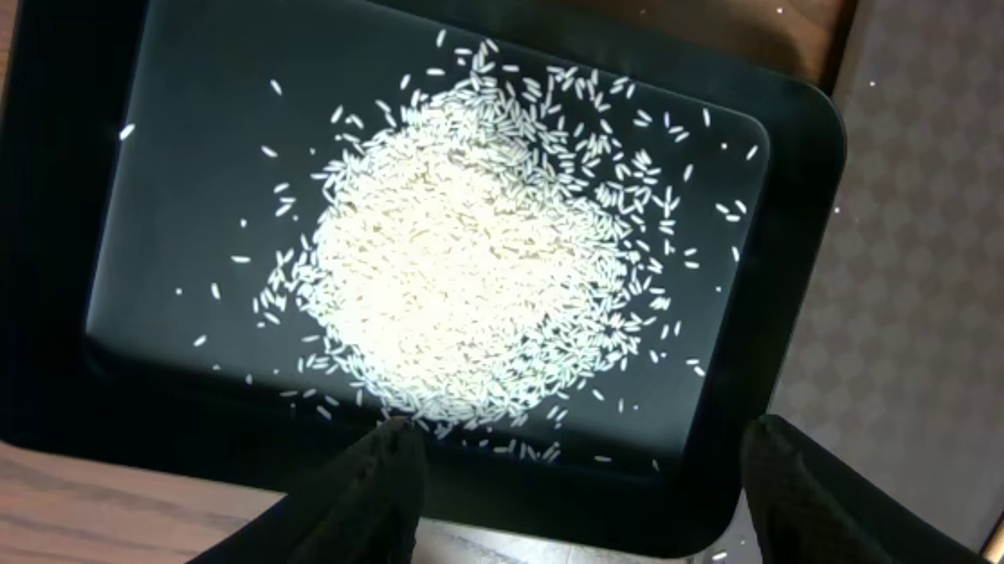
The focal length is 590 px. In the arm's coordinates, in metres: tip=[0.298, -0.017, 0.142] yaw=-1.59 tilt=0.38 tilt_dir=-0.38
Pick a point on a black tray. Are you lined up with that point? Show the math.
Black tray: at (89, 411)
Where the gripper would land: (527, 286)
Offset right in the image ≈ -0.160 m
Offset up in the image ≈ -0.041 m
Image right, in the arm's axes = (cos(yaw), sin(yaw)) = (cos(-1.59), sin(-1.59)) = (-0.019, -1.000)
Image up, in the arm's axes = (-sin(yaw), cos(yaw)) = (1.000, -0.019)
Move = offset right × image right + offset up × image up = -0.160 × (-0.019, -1.000) + (-0.041) × (1.000, -0.019) = (-0.038, 0.161) m
Goal = tip + move = (0.298, -0.017) + (-0.038, 0.161) = (0.260, 0.144) m
Length of the move = √((-0.038)² + 0.161²) = 0.165 m
Lined up (within 0.02 m)? 0.165 ≥ 0.02, so no
